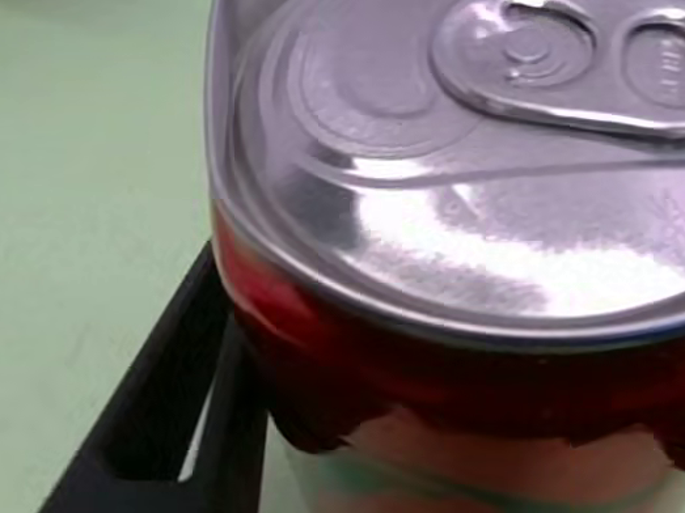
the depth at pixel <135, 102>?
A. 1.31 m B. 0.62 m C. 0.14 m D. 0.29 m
D
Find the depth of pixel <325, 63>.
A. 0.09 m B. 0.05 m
A
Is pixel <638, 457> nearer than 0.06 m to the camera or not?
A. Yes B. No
B
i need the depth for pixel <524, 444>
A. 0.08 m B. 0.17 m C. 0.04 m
A
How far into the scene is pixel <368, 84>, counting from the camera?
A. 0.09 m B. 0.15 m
A
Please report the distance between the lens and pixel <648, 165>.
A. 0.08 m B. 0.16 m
A
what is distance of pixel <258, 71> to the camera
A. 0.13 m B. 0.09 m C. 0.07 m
B
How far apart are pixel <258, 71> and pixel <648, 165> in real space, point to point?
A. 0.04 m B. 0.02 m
A
